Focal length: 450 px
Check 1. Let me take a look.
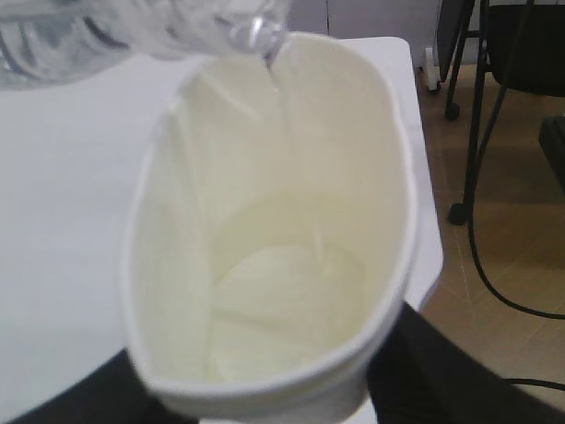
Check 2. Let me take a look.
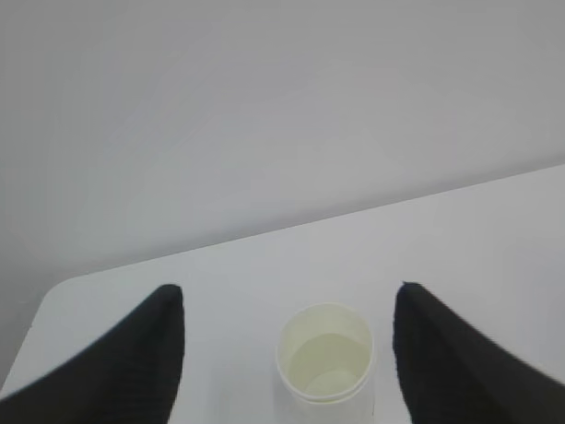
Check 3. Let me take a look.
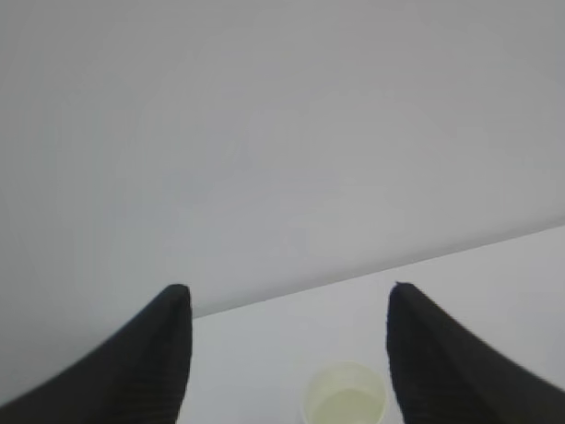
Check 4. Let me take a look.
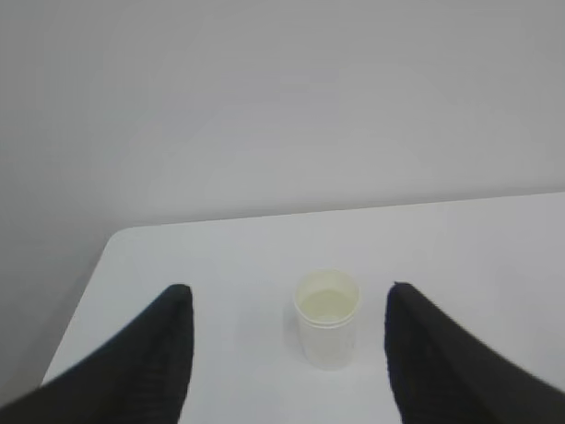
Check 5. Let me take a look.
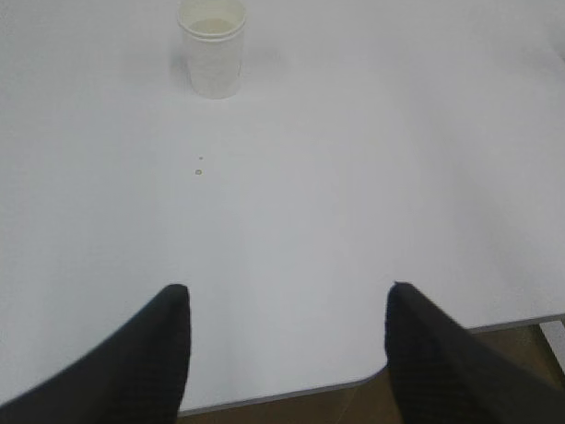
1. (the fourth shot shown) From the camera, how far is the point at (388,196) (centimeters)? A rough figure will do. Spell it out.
seventy-one centimetres
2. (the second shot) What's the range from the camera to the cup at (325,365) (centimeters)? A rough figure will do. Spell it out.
thirty-five centimetres
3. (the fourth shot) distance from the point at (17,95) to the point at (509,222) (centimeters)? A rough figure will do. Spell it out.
sixty-eight centimetres
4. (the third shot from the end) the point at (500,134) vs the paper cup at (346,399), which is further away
the point at (500,134)
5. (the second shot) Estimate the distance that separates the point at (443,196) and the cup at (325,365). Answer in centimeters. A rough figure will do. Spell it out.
twenty-nine centimetres
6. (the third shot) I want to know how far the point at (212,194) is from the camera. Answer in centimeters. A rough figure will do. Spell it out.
fifty-four centimetres
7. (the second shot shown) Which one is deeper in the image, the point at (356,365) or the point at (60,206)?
the point at (60,206)
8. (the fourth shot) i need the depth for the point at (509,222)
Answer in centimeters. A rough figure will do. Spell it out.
sixty-four centimetres
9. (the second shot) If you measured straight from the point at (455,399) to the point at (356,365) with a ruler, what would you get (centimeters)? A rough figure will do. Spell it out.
twenty-seven centimetres
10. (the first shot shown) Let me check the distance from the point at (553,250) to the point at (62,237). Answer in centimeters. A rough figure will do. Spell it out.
one hundred twenty-one centimetres
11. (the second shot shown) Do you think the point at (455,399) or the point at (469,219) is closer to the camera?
the point at (455,399)
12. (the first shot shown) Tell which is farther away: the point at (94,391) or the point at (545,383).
the point at (545,383)
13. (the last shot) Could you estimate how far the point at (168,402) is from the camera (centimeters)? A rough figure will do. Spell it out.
ten centimetres
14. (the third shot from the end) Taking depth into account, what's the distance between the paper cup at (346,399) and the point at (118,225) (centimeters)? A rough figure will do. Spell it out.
thirty-three centimetres
